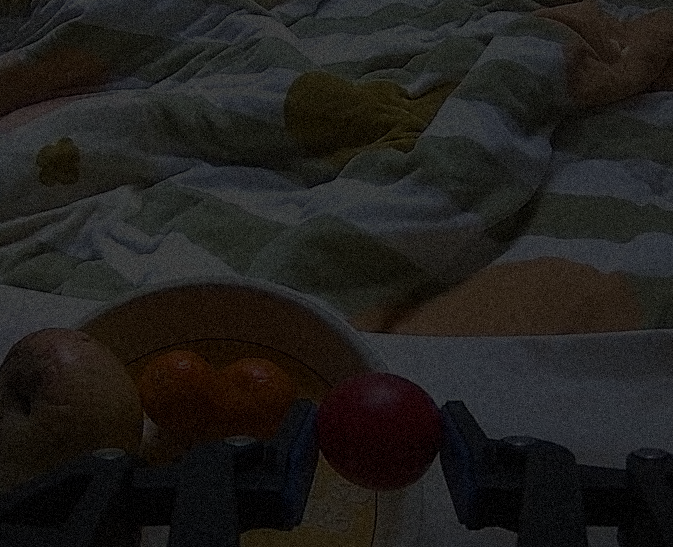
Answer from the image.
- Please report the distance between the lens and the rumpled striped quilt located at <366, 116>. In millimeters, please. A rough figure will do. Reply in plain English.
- It's roughly 601 millimetres from the lens.
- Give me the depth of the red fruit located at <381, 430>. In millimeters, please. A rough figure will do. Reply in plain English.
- Depth: 128 millimetres.
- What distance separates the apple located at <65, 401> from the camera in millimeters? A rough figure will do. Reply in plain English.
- About 209 millimetres from the camera.
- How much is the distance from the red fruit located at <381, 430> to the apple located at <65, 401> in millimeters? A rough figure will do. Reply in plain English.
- Around 140 millimetres, point to point.
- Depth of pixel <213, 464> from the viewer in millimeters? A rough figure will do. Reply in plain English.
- It's 93 millimetres away.
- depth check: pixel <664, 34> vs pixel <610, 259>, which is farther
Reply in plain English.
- Pixel <664, 34> is deeper.
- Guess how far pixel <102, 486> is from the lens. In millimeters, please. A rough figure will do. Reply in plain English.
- It's about 80 millimetres away.
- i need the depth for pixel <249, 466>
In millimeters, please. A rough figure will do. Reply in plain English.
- About 102 millimetres.
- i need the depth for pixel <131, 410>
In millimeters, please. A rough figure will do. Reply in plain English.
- Depth: 226 millimetres.
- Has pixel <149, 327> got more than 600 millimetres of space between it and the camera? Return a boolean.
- false
